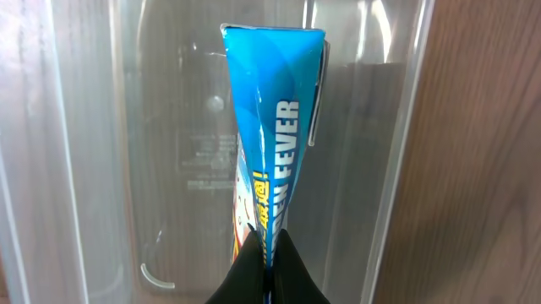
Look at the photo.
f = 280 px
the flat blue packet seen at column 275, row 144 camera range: 6.8cm
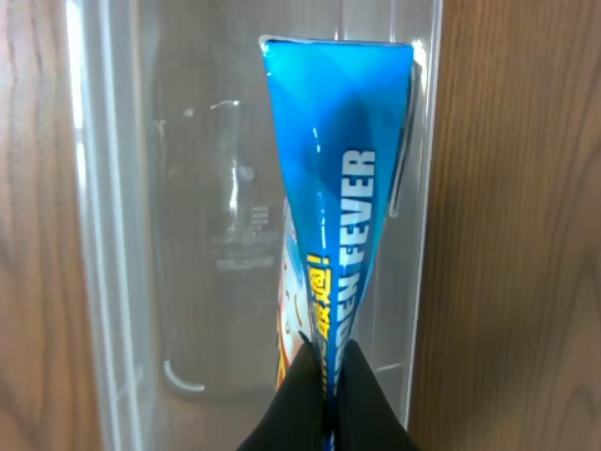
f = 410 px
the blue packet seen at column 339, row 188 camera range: 6.8cm
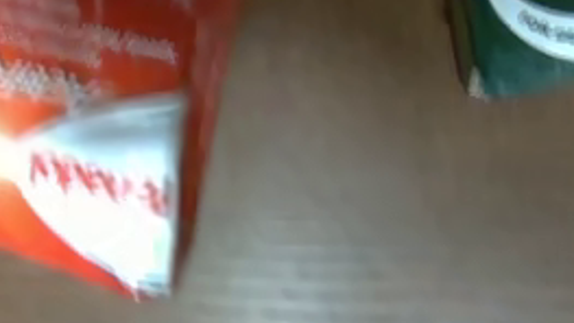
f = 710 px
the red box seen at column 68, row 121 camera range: 16.7cm
